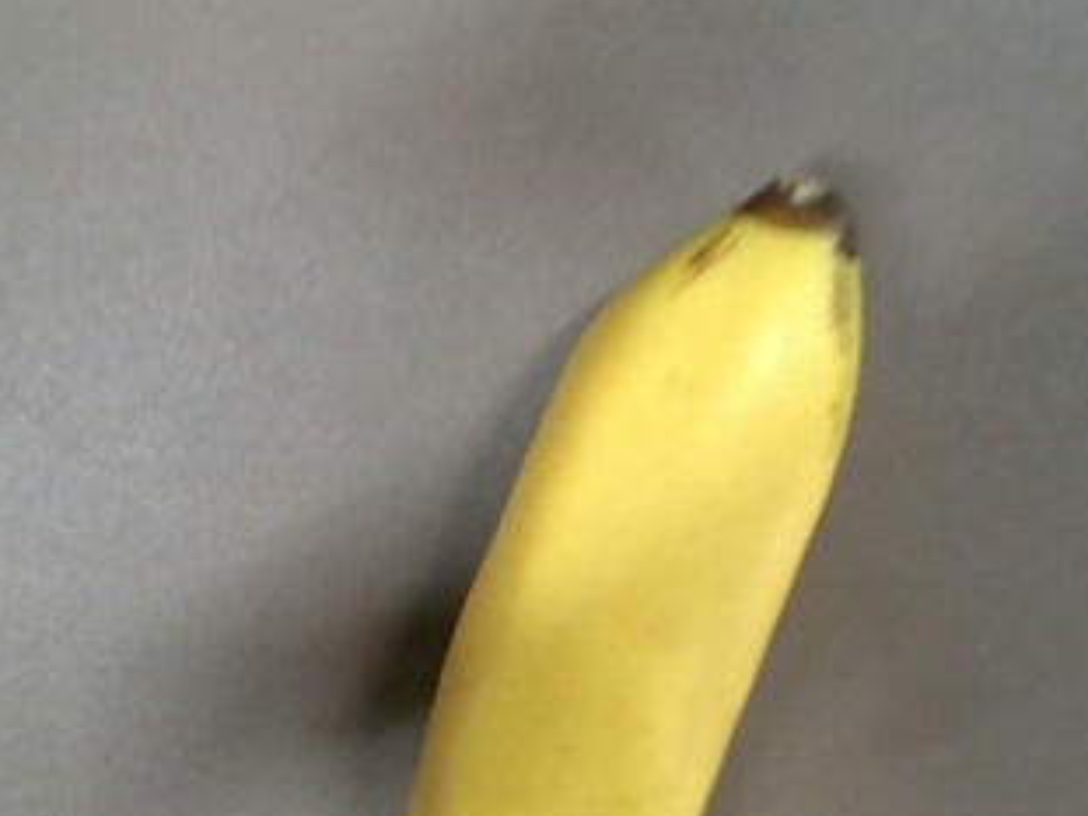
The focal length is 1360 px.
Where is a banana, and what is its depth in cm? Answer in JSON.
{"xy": [666, 499], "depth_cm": 16.2}
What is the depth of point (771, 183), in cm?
17.2
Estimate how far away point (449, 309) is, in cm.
19.4
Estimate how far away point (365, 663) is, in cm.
20.1
